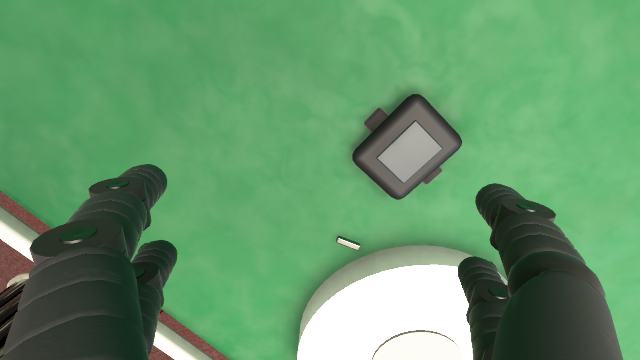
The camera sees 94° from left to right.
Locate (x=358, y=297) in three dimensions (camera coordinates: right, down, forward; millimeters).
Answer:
(41, 125, 319)

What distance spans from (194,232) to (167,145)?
0.328 feet

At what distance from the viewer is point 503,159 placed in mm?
299

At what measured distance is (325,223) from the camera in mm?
328

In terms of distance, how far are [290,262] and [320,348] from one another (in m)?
0.105

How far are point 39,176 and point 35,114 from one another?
2.61 inches

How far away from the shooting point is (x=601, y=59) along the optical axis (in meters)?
0.265

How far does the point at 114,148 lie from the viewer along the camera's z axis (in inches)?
11.85

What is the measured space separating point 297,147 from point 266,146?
3.1cm

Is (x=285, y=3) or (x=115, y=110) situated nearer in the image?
(x=285, y=3)

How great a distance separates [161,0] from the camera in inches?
10.00

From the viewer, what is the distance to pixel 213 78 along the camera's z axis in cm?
27.6

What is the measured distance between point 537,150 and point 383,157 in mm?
157

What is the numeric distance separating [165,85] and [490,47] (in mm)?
294

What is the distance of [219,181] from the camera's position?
0.312 m

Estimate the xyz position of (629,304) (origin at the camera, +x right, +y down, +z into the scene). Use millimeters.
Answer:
(371, 149, 360)

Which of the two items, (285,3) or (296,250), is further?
(296,250)

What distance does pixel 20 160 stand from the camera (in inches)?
12.09

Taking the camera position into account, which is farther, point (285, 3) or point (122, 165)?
point (122, 165)

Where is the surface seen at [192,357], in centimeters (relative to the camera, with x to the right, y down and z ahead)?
(-16.1, 22.4, 37.9)

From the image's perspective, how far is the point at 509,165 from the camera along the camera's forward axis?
0.301 metres
